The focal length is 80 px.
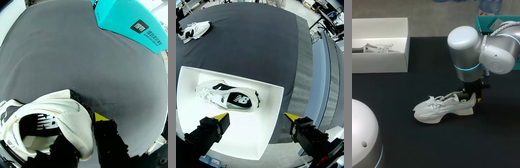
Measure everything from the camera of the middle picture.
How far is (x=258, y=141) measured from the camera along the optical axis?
0.981 ft

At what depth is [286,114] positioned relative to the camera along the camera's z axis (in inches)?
3.81

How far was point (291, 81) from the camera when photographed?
1.149 feet

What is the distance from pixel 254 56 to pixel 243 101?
0.205 meters

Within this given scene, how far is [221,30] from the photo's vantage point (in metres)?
0.316

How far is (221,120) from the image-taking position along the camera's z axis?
0.245 feet

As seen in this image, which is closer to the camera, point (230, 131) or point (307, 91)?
point (230, 131)

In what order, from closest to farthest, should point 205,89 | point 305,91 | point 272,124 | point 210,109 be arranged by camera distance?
point 272,124, point 205,89, point 210,109, point 305,91

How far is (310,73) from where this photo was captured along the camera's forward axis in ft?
1.215

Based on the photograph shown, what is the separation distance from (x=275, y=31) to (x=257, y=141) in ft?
2.012

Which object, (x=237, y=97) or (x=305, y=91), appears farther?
(x=305, y=91)

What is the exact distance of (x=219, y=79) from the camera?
30.5 cm

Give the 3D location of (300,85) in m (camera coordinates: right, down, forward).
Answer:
(0.213, 0.008, 0.358)

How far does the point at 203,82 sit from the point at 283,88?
32.0 centimetres

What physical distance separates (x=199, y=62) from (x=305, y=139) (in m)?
0.483

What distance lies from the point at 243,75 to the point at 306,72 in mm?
336

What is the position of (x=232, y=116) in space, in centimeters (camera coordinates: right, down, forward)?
(-12.9, 15.2, 31.2)

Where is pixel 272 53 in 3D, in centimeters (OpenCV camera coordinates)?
(6.3, -14.9, 34.3)

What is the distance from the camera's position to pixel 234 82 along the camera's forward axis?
12.58 inches

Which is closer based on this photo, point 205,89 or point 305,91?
point 205,89

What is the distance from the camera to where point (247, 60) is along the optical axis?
329mm

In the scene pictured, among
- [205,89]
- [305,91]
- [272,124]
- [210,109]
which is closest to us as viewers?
[272,124]

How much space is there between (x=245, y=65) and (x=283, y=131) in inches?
15.67
